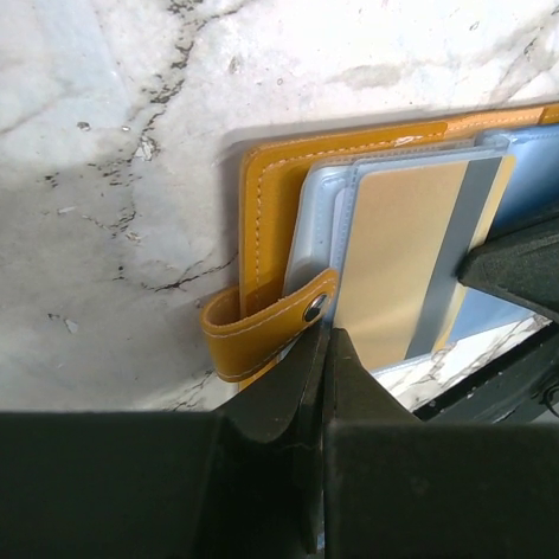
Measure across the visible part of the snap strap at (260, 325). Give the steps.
Real size ≈ 3.5 cm
Edge pixels: (208, 343), (328, 304)
Size in pixels = sqrt((328 - 208)^2 + (343 - 304)^2) = 126 px
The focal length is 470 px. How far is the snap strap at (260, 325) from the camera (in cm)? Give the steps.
Distance = focal length * real size / size in pixels = 470 * 3.5 / 126 = 13.1 cm
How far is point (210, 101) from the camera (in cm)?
9.2
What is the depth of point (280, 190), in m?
0.109
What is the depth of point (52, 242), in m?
0.091
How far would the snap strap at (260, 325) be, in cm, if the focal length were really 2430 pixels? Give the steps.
Distance = focal length * real size / size in pixels = 2430 * 3.5 / 126 = 67.5 cm
